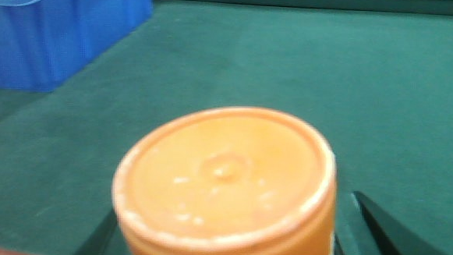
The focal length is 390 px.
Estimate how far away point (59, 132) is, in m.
0.57
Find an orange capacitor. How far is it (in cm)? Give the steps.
Location: (226, 196)
Endpoints: (115, 210), (334, 210)
Size in pixels = 334 - 115 = 219 px
Physical size ≈ 4.3 cm
Distance from the camera = focal length * physical size / size in pixels = 390 * 4.3 / 219 = 7.7 cm
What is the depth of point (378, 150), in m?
0.54
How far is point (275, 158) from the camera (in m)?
0.08
